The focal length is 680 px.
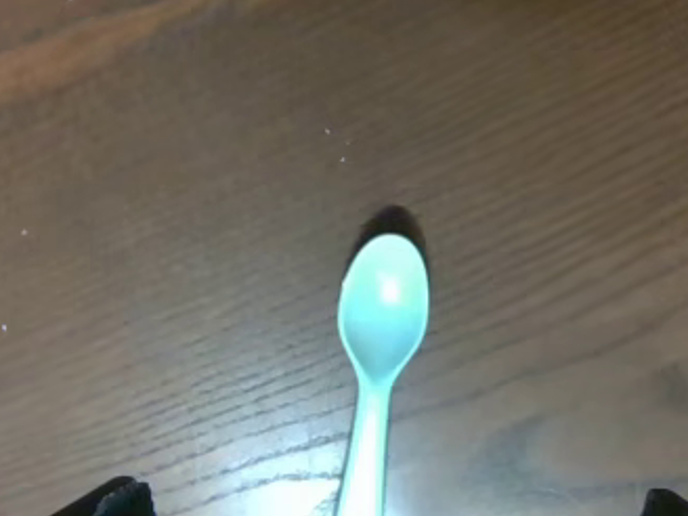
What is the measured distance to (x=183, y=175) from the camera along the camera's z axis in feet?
0.83

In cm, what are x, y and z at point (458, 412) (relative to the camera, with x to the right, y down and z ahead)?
(4.5, 6.0, 26.2)

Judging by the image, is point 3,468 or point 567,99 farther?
point 3,468

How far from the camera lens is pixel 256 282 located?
0.26 meters

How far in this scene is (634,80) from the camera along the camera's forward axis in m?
0.24

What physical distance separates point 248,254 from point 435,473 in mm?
113

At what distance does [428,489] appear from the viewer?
10.53 inches

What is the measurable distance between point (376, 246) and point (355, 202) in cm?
2.0

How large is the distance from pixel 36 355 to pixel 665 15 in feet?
0.86

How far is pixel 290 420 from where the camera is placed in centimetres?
26.6

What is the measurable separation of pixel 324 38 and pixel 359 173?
4.8cm

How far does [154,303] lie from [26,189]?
0.06 metres

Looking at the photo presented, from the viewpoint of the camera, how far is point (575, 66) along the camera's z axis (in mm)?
240

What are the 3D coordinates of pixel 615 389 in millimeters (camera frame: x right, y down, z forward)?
(106, 51, 257)

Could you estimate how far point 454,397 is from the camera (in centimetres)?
26.1

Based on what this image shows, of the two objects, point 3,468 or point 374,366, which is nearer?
point 374,366

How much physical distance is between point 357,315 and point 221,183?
0.227 ft

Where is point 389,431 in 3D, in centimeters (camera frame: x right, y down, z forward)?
(1.8, 6.8, 26.4)

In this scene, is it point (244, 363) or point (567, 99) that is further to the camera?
point (244, 363)

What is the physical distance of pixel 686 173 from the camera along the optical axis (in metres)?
0.24

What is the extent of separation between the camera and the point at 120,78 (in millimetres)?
249
